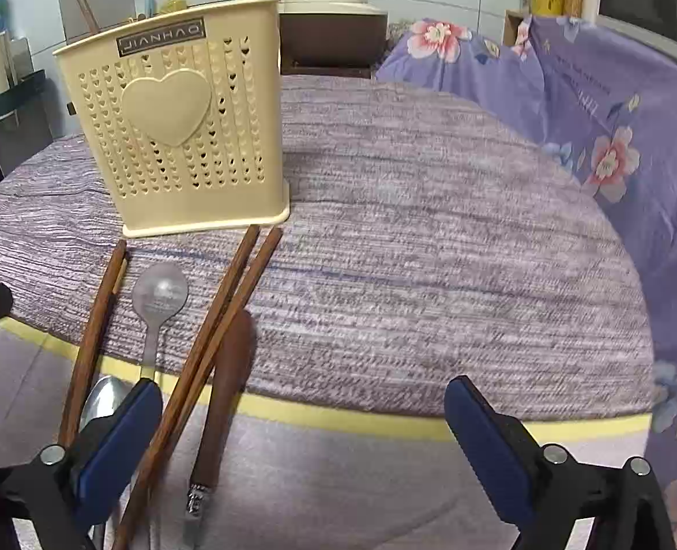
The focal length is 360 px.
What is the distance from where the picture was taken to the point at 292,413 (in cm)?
15.1

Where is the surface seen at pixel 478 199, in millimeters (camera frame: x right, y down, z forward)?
(117, -62, 276)

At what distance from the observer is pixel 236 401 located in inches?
6.02

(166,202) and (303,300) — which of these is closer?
(303,300)

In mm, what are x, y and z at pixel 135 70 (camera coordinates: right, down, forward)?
(-112, -119, 153)

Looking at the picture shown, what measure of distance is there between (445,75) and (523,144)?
34.3 cm

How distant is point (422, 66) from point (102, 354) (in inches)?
28.56

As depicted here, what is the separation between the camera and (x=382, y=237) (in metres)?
0.240

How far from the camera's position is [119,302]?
0.627 ft

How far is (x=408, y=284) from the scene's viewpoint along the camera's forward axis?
0.687ft

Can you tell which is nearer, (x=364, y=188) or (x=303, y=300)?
(x=303, y=300)

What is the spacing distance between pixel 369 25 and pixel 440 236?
583 mm

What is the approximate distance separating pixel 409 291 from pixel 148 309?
0.511 ft

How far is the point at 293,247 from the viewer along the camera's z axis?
23.1cm

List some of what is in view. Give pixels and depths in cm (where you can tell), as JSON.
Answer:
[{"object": "small steel spoon", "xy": [161, 288], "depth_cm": 20.1}, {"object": "wood-handled spoon", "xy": [226, 386], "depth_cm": 14.9}, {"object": "cream perforated utensil holder", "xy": [180, 120], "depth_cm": 18.1}, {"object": "floral purple cover", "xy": [617, 98]}, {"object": "microwave", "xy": [647, 6]}, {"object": "purple striped cloth", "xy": [417, 264], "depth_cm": 22.2}]

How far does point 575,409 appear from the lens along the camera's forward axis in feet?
0.486

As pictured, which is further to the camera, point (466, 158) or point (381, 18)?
point (381, 18)

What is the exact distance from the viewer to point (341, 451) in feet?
0.455
